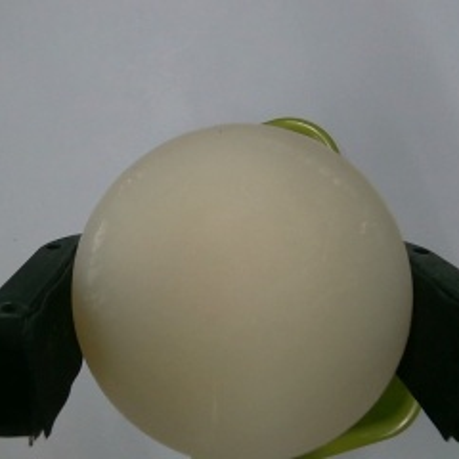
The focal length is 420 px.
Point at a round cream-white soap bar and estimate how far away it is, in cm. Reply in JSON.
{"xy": [243, 282], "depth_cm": 7.3}
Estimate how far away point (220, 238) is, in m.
0.073
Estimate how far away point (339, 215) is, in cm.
7.5
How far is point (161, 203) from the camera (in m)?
0.076
